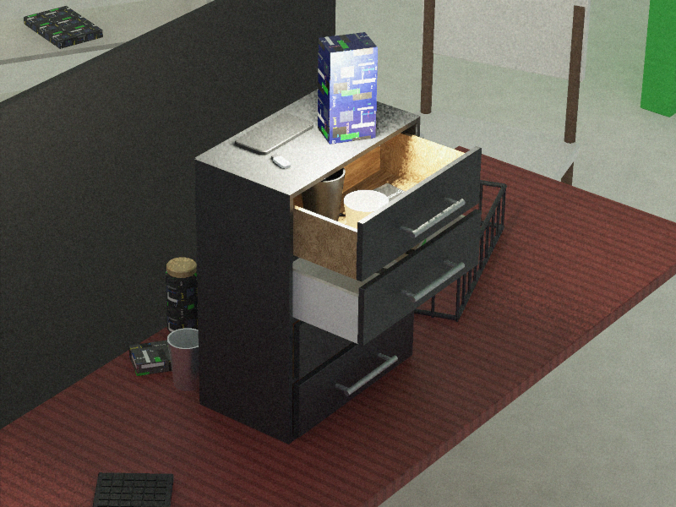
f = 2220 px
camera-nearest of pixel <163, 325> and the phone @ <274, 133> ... the phone @ <274, 133>
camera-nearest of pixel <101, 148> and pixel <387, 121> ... pixel <387, 121>
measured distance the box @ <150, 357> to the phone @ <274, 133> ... 0.54 m
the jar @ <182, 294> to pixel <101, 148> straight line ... 0.48 m
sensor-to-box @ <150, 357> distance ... 4.12 m
